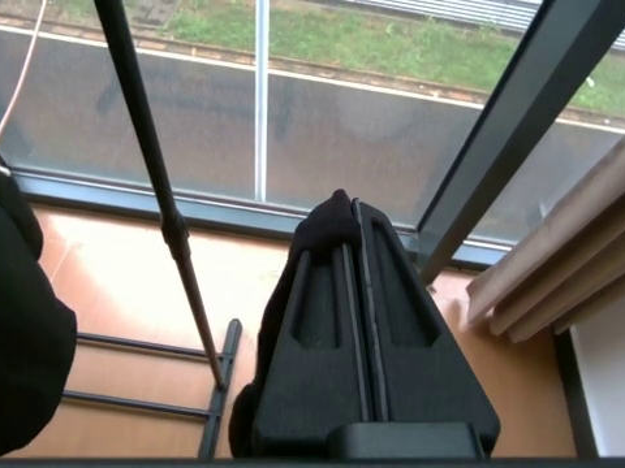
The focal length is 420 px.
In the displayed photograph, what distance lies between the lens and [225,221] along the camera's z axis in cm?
146.1

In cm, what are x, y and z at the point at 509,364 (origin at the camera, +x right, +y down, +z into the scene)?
(63.6, 42.1, 133.6)

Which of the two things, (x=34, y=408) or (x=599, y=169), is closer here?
(x=34, y=408)

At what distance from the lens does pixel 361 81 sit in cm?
106.7

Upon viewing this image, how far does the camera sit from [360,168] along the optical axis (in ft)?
4.360

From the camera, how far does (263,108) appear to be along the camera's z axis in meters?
1.182

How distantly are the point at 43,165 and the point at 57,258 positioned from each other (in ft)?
1.197

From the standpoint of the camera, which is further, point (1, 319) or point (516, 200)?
point (516, 200)

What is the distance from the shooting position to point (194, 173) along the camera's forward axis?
4.789ft

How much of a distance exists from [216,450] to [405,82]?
1082 mm

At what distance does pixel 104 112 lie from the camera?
4.207ft

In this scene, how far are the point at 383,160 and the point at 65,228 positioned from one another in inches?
43.97

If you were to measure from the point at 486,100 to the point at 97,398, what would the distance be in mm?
1326

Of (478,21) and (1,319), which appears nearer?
(1,319)

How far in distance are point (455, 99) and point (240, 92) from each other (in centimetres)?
56.8

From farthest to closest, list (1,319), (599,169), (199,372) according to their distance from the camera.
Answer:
(199,372)
(599,169)
(1,319)

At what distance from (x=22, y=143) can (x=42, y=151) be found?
6.2cm

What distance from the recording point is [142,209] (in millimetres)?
1494

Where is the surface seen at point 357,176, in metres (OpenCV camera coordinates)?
(0.149, -0.185, 1.360)

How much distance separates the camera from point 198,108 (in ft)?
3.988

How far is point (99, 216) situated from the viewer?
150.6cm

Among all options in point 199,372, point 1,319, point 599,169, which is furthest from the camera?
point 199,372

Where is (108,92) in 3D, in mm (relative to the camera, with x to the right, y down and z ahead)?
(-583, -405, 1216)
